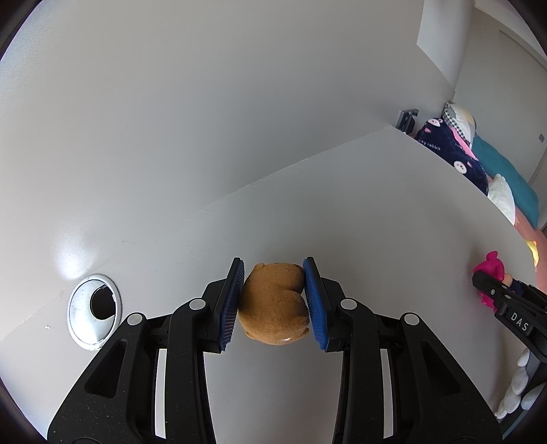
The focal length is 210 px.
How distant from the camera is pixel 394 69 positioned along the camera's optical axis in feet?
0.841

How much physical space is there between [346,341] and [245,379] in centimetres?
7.6

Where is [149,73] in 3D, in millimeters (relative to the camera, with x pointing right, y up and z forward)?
(-72, 84, 84)

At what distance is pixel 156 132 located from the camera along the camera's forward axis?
0.114 metres

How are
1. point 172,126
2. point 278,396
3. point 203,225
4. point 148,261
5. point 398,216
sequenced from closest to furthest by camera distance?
point 278,396 → point 172,126 → point 148,261 → point 203,225 → point 398,216

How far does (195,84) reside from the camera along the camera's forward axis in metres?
0.110

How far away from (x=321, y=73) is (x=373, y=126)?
0.704ft

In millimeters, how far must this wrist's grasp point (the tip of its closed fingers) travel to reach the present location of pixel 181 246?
81

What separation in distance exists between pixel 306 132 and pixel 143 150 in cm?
17.2

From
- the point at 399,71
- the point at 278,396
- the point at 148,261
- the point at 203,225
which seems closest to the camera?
the point at 278,396

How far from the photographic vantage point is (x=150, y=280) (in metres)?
0.135

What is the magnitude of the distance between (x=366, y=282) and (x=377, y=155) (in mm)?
219

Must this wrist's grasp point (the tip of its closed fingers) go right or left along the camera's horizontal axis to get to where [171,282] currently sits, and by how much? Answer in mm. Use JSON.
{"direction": "left", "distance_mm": 76}

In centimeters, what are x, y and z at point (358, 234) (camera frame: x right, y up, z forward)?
(7.7, -1.5, 18.4)

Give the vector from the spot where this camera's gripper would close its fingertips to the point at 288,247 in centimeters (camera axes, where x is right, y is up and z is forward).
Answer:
(1.1, 1.1, 3.7)

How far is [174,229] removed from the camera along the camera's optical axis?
16.8cm

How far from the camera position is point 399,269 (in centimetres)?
16.2

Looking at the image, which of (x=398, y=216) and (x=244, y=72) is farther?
(x=398, y=216)

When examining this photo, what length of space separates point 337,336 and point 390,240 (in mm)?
148

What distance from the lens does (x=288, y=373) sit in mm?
104

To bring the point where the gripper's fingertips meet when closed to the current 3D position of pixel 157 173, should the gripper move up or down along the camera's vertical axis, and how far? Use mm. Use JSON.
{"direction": "up", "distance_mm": 67}

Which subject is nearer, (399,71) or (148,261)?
(148,261)

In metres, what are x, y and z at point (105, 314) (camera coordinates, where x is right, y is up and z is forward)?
(-0.128, -0.073, 0.108)

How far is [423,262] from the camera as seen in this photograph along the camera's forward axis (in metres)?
0.168

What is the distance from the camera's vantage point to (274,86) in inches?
6.07

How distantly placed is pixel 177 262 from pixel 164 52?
0.482 feet
